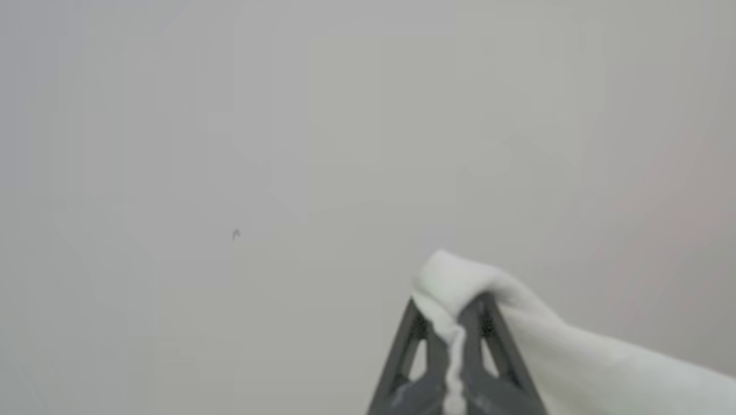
**Range to the plain pale wall seen at column 295, row 47?
A: 17.7 centimetres
B: 36.4 centimetres**
B

**Work out how far the spot at pixel column 12, row 402 is from the camera's viewpoint.
A: 31.4 centimetres
B: 67.2 centimetres
C: 45.9 centimetres
D: 21.4 centimetres**
C

**Along the viewing direction, how far away is the spot at pixel column 189, row 398?
A: 66.2 centimetres
B: 45.2 centimetres
C: 21.1 centimetres
D: 30.9 centimetres**
B

**What's the camera depth reading for the spot at pixel column 443, row 136?
A: 37.3 centimetres
B: 60.7 centimetres**
A

**How far is the spot at pixel column 546, row 252 from where the picture was taken?
A: 39.5 centimetres
B: 20.9 centimetres
C: 11.0 centimetres
D: 5.8 centimetres**
A

**Depth reading at the spot at pixel column 589, row 318?
A: 22.9 centimetres
B: 41.1 centimetres**
B

**Depth to the spot at pixel column 497, row 160, please.
A: 69.5 centimetres
B: 37.6 centimetres**
B

**How long would a straight line from the spot at pixel column 497, row 160 to the spot at pixel column 12, row 402 be?
A: 20.1 centimetres
B: 80.1 centimetres
C: 40.1 centimetres**
C

